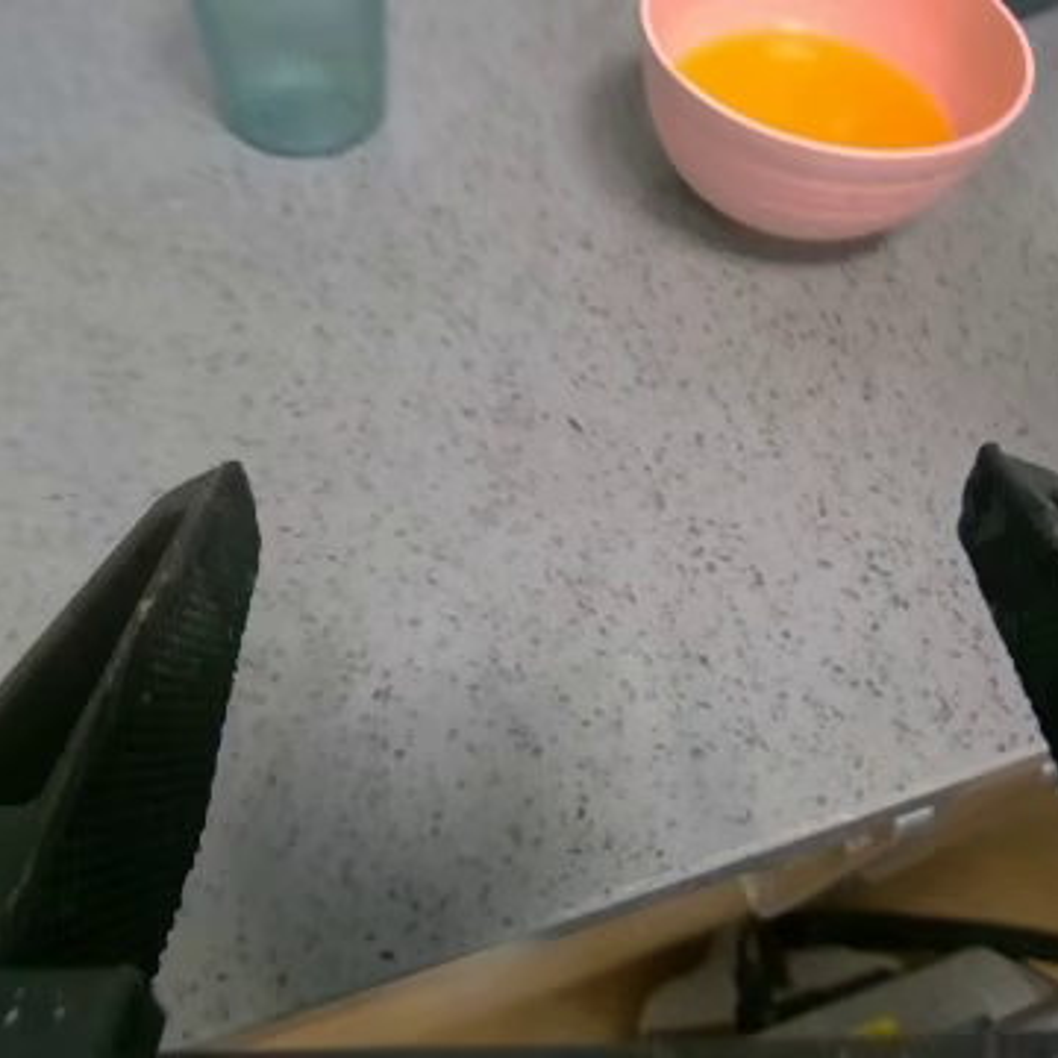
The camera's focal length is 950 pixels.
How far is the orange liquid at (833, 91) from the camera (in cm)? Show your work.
Real size ≈ 11.0 cm
Opposite edges: (688, 55), (947, 120)
Size in the image = √((947 − 688)² + (120 − 55)²) = 267 px
Distance = focal length × real size ÷ size in the image = 950 × 11.0 ÷ 267 = 39.1 cm
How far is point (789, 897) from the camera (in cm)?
27.4
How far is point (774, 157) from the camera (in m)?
0.321
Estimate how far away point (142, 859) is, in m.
0.087
